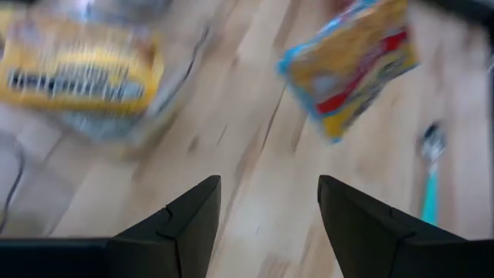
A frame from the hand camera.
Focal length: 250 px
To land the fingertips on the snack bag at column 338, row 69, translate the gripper 2.3 in to the right, 1.7 in up and 4.0 in forward.
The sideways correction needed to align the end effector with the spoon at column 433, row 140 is 10.9 in to the right.
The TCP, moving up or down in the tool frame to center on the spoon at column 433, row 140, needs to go 3.0 in down.
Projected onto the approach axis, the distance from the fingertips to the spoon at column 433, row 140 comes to 10.7 in.
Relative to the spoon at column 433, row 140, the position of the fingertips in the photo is lower.
